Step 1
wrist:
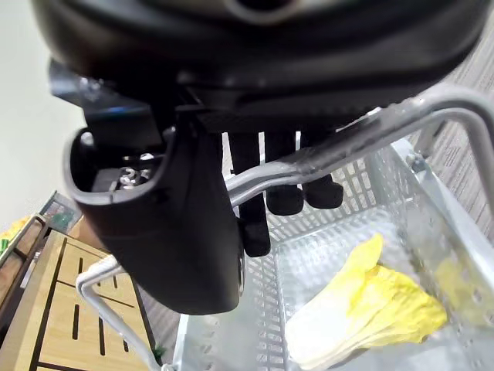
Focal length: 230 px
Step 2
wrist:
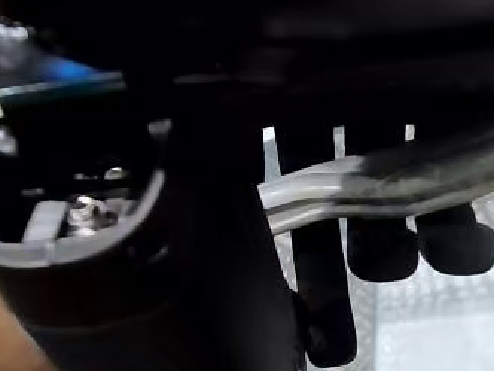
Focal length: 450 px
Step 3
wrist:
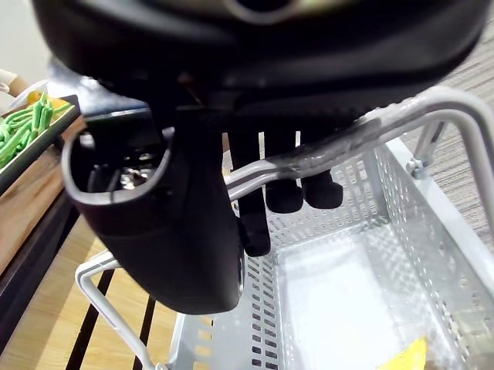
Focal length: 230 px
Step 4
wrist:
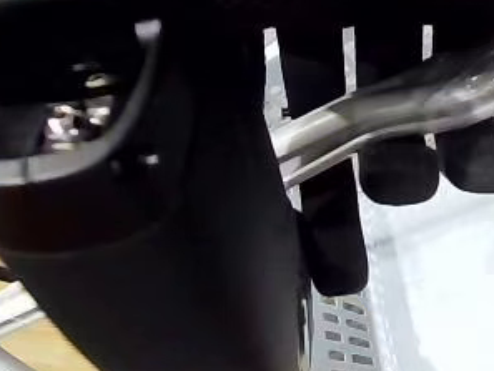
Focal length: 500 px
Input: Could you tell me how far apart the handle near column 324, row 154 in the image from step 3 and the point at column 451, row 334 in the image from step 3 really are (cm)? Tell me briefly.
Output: About 27 cm, straight-line.
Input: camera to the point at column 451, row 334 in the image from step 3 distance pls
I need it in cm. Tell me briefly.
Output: Somewhere near 23 cm.
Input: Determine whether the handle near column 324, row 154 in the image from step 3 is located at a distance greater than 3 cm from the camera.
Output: yes
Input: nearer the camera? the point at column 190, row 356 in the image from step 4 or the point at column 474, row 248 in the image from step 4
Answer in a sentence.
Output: The closer one is the point at column 190, row 356 in the image from step 4.
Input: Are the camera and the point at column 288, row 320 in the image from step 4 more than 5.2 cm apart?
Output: yes
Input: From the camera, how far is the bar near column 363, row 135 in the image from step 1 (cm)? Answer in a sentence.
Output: The bar near column 363, row 135 in the image from step 1 sits about 7 cm away.
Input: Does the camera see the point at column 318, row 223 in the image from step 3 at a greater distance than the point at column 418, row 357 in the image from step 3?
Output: yes
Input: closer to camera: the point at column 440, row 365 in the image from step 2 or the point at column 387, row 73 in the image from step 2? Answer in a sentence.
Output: The point at column 387, row 73 in the image from step 2 is closest.
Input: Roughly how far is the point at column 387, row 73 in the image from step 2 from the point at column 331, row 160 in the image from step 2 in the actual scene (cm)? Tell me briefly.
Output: Just about 4 cm.
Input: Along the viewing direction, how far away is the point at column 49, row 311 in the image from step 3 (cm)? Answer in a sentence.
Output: I'd estimate 28 cm.
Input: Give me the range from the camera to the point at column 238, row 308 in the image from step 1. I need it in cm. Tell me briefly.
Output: Roughly 29 cm from the viewpoint.
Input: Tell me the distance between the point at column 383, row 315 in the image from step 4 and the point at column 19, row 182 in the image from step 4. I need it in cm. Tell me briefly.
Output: Best guess: 38 cm.
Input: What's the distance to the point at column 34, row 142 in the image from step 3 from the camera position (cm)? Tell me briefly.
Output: Looks like 33 cm.
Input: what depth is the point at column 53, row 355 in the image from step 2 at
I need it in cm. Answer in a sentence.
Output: It's roughly 6 cm from the lens.
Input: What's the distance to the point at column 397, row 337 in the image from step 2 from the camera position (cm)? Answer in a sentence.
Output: The depth is 36 cm.
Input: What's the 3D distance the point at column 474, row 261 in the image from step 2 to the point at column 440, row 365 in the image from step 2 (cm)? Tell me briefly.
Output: Roughly 27 cm.
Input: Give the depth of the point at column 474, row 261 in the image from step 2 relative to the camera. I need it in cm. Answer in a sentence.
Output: Its depth is about 11 cm.
